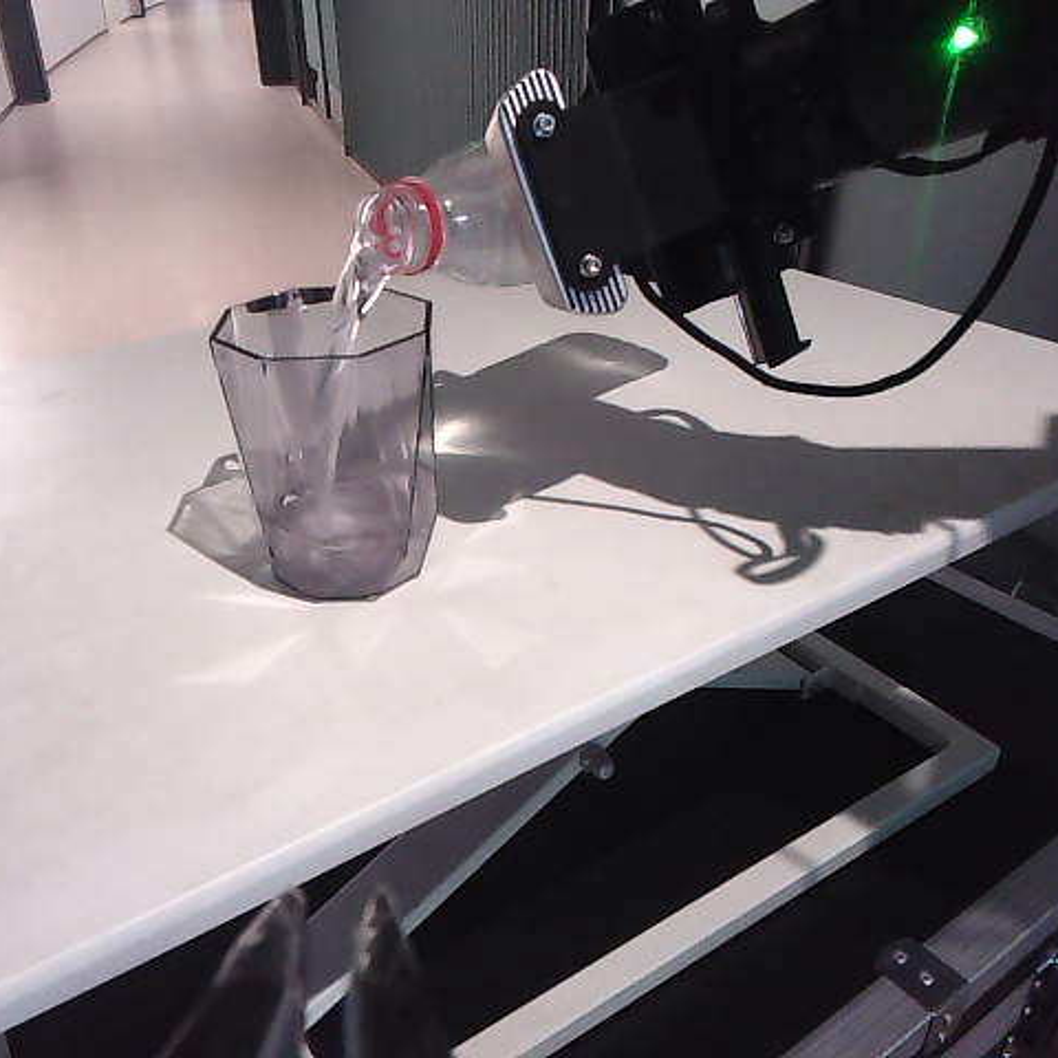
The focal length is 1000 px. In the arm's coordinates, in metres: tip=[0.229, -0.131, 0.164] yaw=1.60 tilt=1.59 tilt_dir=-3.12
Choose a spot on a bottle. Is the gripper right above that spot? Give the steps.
Bottle: at (448, 221)
Where the gripper would land: below the picture
Gap right in the picture ≈ 0.015 m
Gap up in the picture ≈ 0.298 m
Picture right, in the arm's axes = (cos(yaw), sin(yaw)) = (cos(1.60), sin(1.60)) = (-0.029, 1.000)
Picture up, in the arm's axes = (-sin(yaw), cos(yaw)) = (-1.000, -0.029)
Move = gap right × picture right + gap up × picture up = 0.015 × (-0.029, 1.000) + 0.298 × (-1.000, -0.029) = (-0.298, 0.006) m
Target = tip + move = (0.229, -0.131) + (-0.298, 0.006) = (-0.069, -0.125) m
Distance to move = √((-0.298)² + 0.006²) = 0.298 m
Lined up (within 0.02 m)? 0.298 ≥ 0.02, so no
